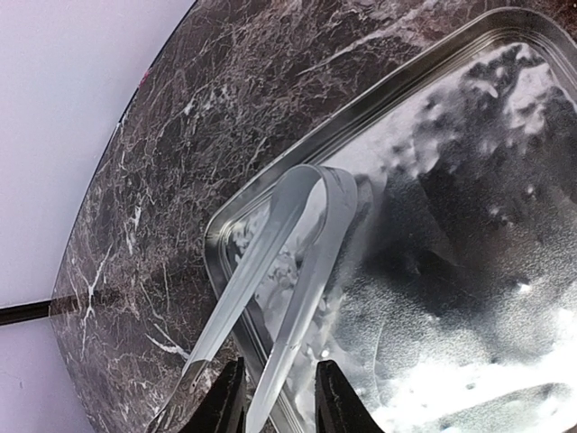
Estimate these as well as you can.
Q1. How far from the camera would you say the spot at <350, 376> is? In centimeters, please.
A1. I'd estimate 12.3 cm.

Q2. how far between the spot at <131, 73> and the spot at <338, 262>
In centimeters, please.
A2. Looks like 23.9 cm.

Q3. What's the distance between the spot at <96, 12> and the spot at <350, 376>? In centimeters, please.
A3. 28.0 cm

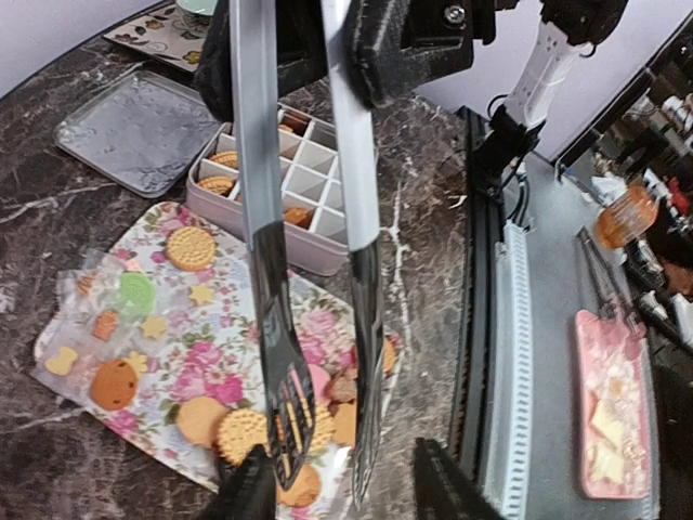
Q4. How far from the camera would you say the spot at <120, 387> is? In centimeters, please.
A4. I'd estimate 25.2 cm.

Q5. how far between the spot at <242, 371> and the spot at <190, 416>
In centimeters, please.
A5. Looks like 6.5 cm.

Q6. What's the distance between the spot at <233, 456> and the spot at <479, 309>? In centimeters, please.
A6. 34.8 cm

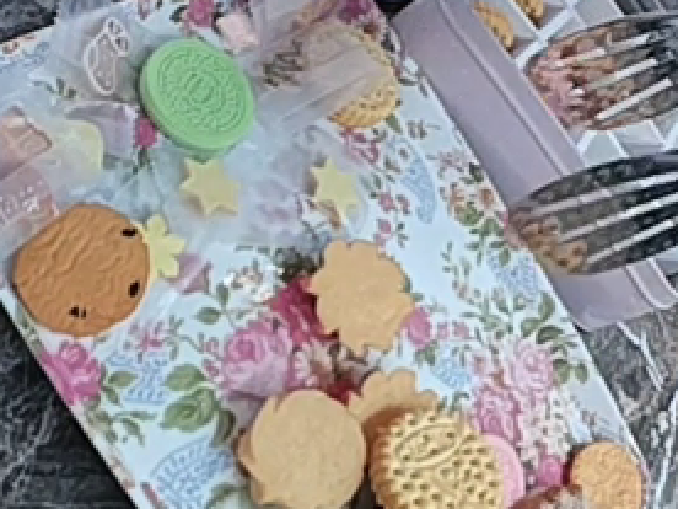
Q7. How far from the camera would you say the spot at <35, 281> is? In centimeters, please.
A7. I'd estimate 23.9 cm.

Q8. how far between the spot at <35, 281> and the spot at <205, 441>
In centimeters, please.
A8. Looks like 7.3 cm.

Q9. What's the distance between the spot at <440, 416> and the spot at <92, 493>? In centimeters, please.
A9. 12.7 cm

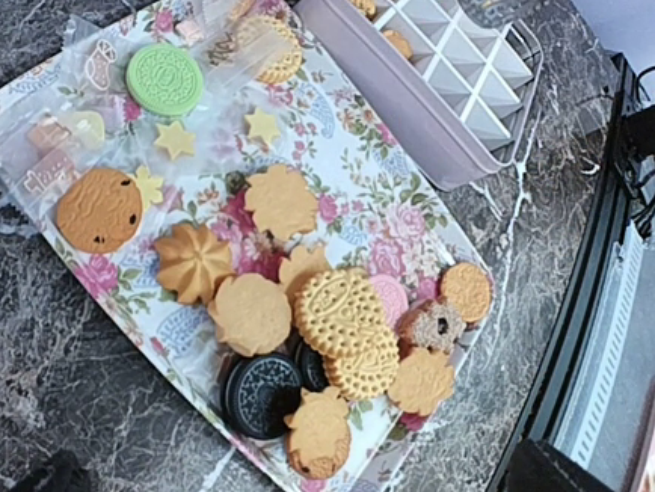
Q10. How far from the camera would you say the spot at <607, 207> is? In centimeters, please.
A10. I'd estimate 54.7 cm.

Q11. how far between the spot at <574, 382> and the spot at <442, 165>
In centimeters, please.
A11. Looks like 24.7 cm.

Q12. What's the distance between the spot at <222, 362> and the spot at <53, 473>? In centimeters, please.
A12. 17.6 cm

